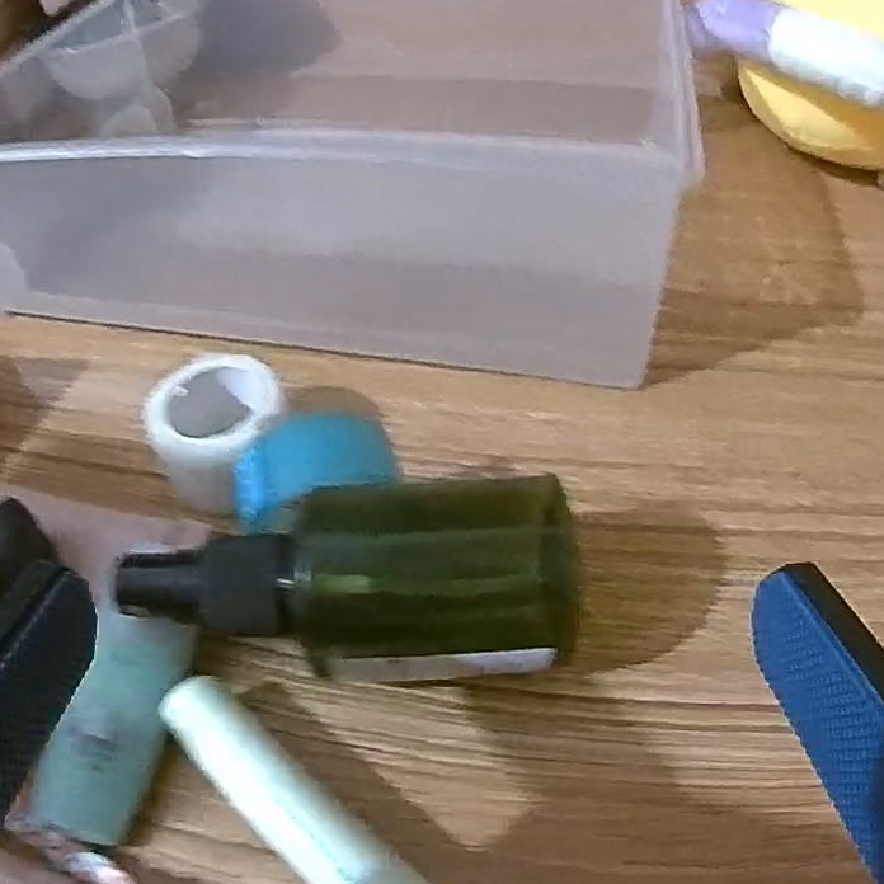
- Find the true width of the dark green spray bottle seen at (410, 578). Measure in millimetres.
- About 38 millimeters
- Guess how far the pale green tube seen at (371, 869) is from the lens. Measure in millimetres.
- About 118 millimeters
